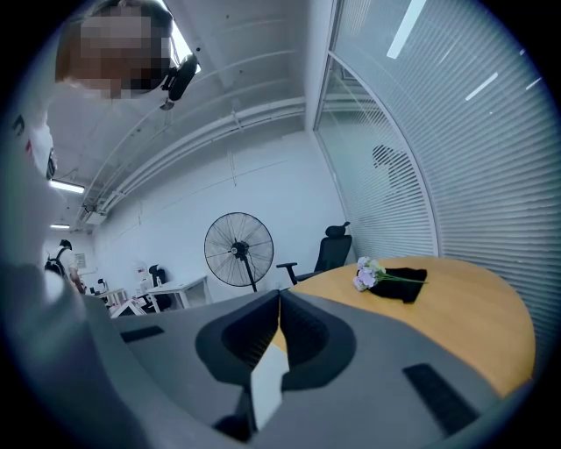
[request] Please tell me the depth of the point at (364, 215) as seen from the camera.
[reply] 1.17 m
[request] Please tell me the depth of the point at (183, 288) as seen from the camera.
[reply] 1.42 m
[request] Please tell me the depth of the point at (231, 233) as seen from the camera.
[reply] 1.35 m
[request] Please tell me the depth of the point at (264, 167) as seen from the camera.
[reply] 1.91 m
